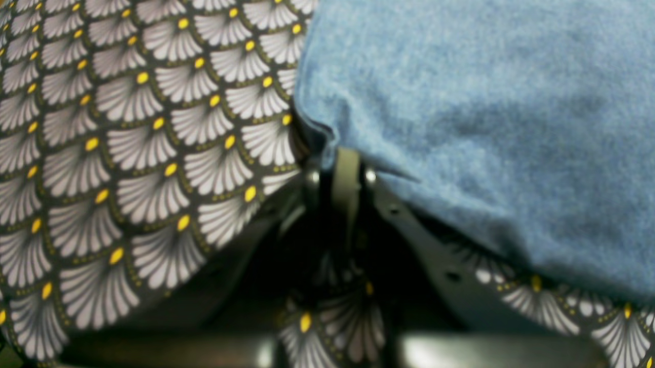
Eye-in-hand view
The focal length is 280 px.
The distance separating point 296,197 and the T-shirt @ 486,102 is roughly 0.10 m.
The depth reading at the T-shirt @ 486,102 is 0.13 m.
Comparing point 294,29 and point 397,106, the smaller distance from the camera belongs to point 397,106.
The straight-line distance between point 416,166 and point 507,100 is 0.06 m.
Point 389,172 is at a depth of 0.12 m.
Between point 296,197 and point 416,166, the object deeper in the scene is point 416,166.
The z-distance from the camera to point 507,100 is 0.13 m.
